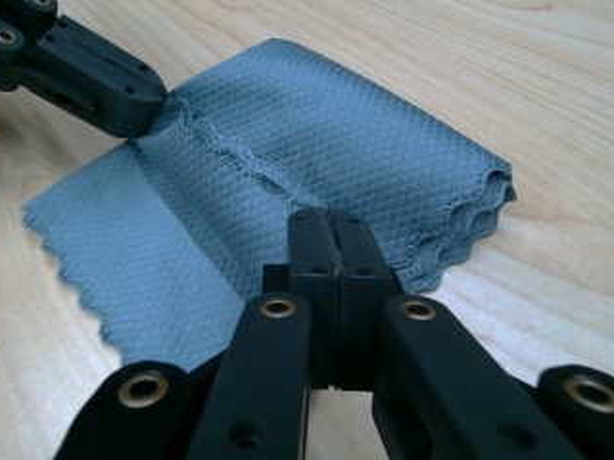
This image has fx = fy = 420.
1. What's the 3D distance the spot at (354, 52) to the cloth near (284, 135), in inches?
3.3 inches.
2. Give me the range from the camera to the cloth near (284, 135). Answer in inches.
5.1 inches.
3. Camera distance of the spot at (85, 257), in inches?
5.1 inches.
